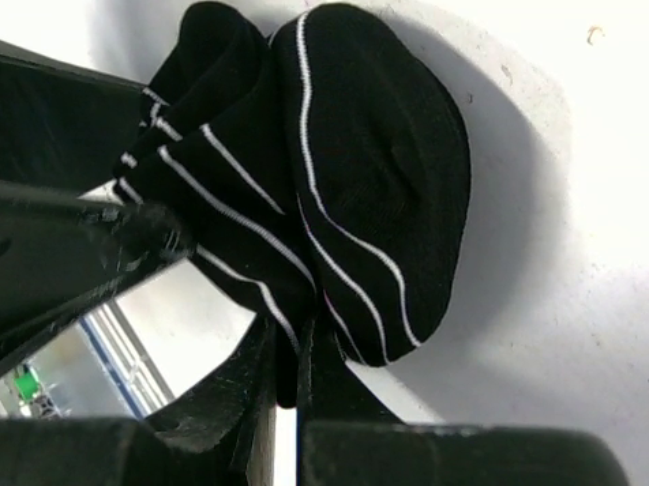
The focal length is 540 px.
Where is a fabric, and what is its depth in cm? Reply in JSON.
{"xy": [310, 155], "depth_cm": 11.1}
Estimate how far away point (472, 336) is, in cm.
11.8
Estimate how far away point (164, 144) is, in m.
0.124
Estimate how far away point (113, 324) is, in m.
0.332
